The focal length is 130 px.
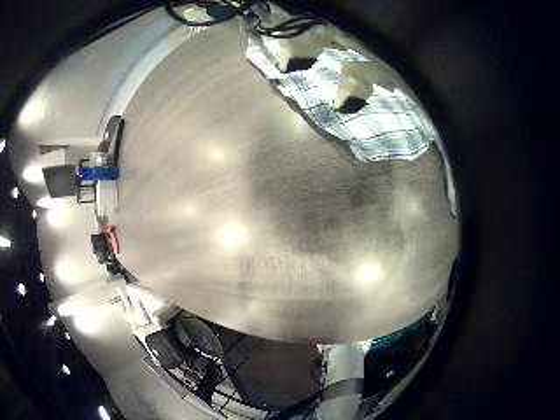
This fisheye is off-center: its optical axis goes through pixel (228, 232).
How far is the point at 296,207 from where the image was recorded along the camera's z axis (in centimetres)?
15.2

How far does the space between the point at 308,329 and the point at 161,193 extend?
16.72 inches

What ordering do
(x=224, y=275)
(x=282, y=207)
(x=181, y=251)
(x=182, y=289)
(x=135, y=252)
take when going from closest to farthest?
(x=282, y=207) → (x=224, y=275) → (x=181, y=251) → (x=182, y=289) → (x=135, y=252)

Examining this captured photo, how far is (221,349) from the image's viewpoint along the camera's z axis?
0.83 m

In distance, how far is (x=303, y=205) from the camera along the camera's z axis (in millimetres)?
147

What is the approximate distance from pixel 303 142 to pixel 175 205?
266mm

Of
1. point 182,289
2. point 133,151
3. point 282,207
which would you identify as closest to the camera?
point 282,207

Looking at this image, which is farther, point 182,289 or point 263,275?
point 182,289

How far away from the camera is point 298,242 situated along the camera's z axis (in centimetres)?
15.7

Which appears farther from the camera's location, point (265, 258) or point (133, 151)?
point (133, 151)

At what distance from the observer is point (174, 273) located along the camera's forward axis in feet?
1.09

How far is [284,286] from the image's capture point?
17.6 cm

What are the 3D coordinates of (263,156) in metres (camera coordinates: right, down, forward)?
(0.049, -0.106, 0.162)

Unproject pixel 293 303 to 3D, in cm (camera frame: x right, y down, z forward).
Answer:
(9.9, 10.8, 17.1)

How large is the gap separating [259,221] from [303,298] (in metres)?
0.13

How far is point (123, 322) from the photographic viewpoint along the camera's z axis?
2593 millimetres

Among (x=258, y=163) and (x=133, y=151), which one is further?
(x=133, y=151)

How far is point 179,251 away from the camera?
0.30 meters

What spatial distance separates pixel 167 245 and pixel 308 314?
343 mm

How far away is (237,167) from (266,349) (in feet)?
5.66

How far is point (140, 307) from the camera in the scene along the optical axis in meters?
1.64

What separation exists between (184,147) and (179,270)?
28.9cm

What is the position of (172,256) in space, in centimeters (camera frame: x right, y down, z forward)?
(-14.4, 6.1, 32.2)
